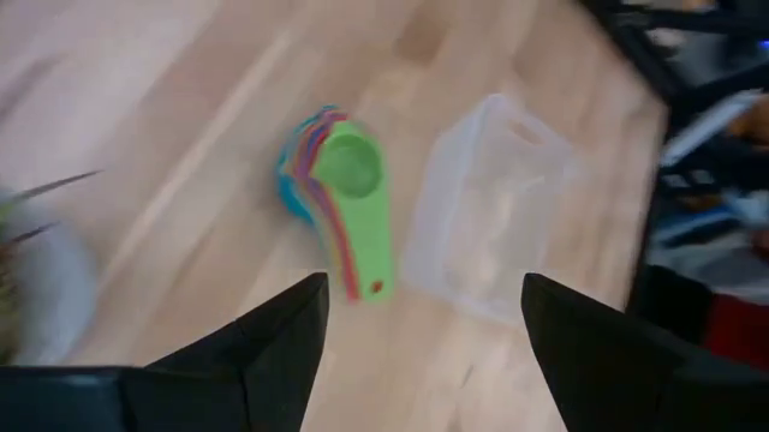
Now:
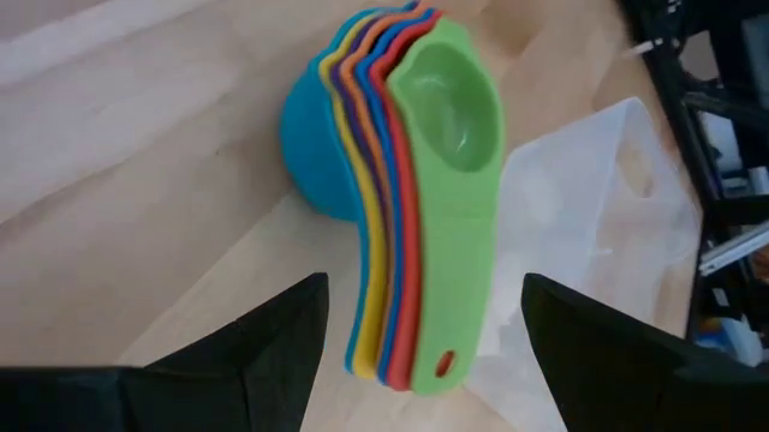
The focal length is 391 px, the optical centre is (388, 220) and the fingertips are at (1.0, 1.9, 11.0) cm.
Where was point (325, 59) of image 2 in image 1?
[283, 167]
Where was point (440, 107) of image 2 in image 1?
[351, 162]
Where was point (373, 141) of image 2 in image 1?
[315, 200]
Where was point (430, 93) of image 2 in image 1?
[344, 155]
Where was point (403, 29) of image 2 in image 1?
[315, 137]
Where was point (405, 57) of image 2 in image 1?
[318, 155]
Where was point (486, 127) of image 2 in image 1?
[375, 167]
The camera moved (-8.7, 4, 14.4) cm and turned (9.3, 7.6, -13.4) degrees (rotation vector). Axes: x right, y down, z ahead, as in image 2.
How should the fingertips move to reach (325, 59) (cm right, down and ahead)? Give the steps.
In image 1: (283, 167)
Lens distortion: small
Corrected for the turn = (283, 167) rotated by (-9.3, -7.6, 13.4) degrees = (236, 200)
Disparity in y = 200 - 59 = 141 px
Pixels from centre = 200 - 220 = -20 px
Depth = (focal length * move down - pixels from centre * move ahead) / disparity = (391 * 4 - (-20) * 14.4) / 141 = (1564 - (-288)) / 141 = 1852 / 141 = 13.1 cm
Right of the camera = (x - centre x) * depth / focal length = (325 - 388) * 13.1 / 391 = -2.1 cm
Down from the camera = (y - centre y) * depth / focal length = (59 - 220) * 13.1 / 391 = -5.4 cm
From the fingertips = (right, down, depth) - fingertips = (-2.1, -5.4, 13.1) - (1.0, 1.9, 11.0) = (-3.1, -7.3, 2.1) cm
Between the fingers? no
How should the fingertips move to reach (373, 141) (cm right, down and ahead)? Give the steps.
In image 1: (315, 200)
Lens distortion: small
Corrected for the turn = (315, 200) rotated by (-9.3, -7.6, 13.4) degrees = (259, 240)
Disparity in x = 259 - 373 = -114 px
Pixels from centre = 259 - 388 = -129 px
Depth = (focal length * move right - pixels from centre * move ahead) / disparity = (391 * (-8.7) - (-129) * 14.4) / (-114) = (-3401.7 - (-1857.6)) / (-114) = -1544.1 / (-114) = 13.5 cm
Right of the camera = (x - centre x) * depth / focal length = (373 - 388) * 13.5 / 391 = -0.5 cm
Down from the camera = (y - centre y) * depth / focal length = (141 - 220) * 13.5 / 391 = -2.7 cm
From the fingertips = (right, down, depth) - fingertips = (-0.5, -2.7, 13.5) - (1.0, 1.9, 11.0) = (-1.5, -4.6, 2.5) cm
Between the fingers? no
